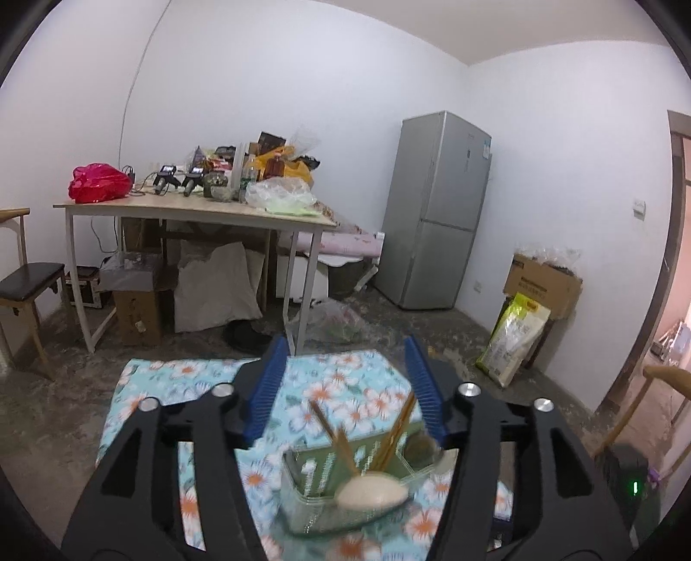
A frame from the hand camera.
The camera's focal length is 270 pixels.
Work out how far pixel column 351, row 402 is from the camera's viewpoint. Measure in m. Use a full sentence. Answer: Pixel column 351, row 402 is at a depth of 0.42 m.
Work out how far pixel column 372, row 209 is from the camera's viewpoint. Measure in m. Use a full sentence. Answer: Pixel column 372, row 209 is at a depth of 2.37 m.
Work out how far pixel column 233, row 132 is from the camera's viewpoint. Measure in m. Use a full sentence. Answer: Pixel column 233, row 132 is at a depth of 1.75 m.
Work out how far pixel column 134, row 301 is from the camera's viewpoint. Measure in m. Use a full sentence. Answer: Pixel column 134, row 301 is at a depth of 0.93 m.
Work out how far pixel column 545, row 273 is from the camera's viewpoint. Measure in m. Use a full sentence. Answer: Pixel column 545, row 273 is at a depth of 1.29 m.
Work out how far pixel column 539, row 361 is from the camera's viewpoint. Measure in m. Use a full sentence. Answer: Pixel column 539, row 361 is at a depth of 1.49 m.
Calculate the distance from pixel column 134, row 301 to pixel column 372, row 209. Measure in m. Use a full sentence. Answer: The direct distance between pixel column 134, row 301 and pixel column 372, row 209 works out to 2.02 m.
